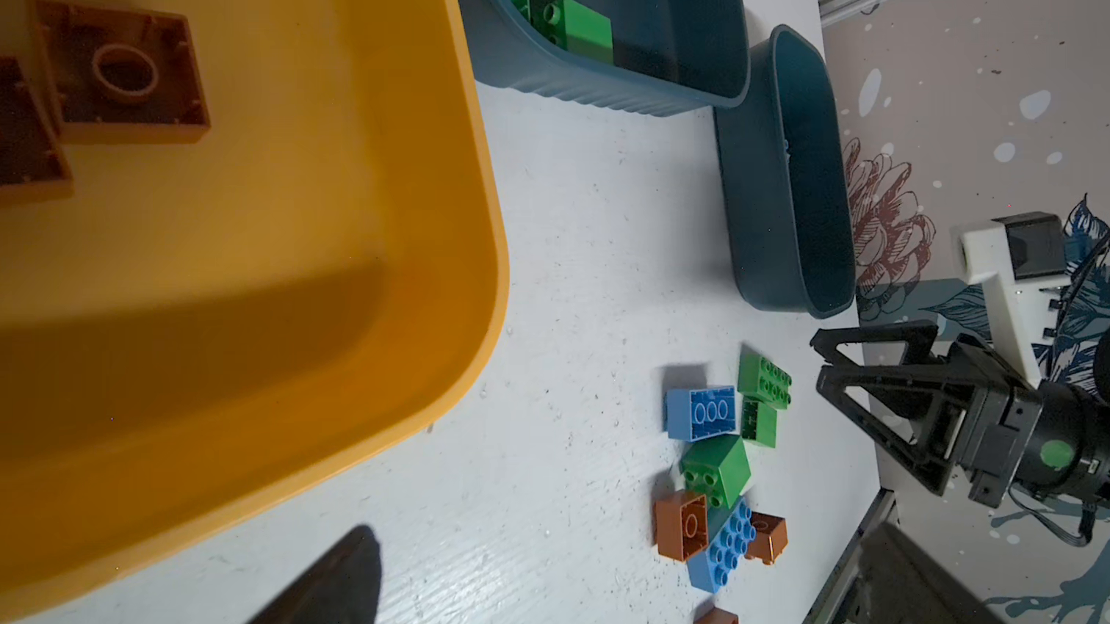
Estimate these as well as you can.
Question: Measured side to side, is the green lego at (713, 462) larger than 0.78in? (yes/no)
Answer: Yes.

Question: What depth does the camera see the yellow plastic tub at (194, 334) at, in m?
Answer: Approximately 0.160m.

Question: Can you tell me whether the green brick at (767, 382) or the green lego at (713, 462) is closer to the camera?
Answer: The green lego.

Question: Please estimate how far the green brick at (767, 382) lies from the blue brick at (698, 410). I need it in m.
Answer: Approximately 0.108m.

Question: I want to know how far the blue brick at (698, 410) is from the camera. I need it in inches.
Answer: Approximately 13.9in.

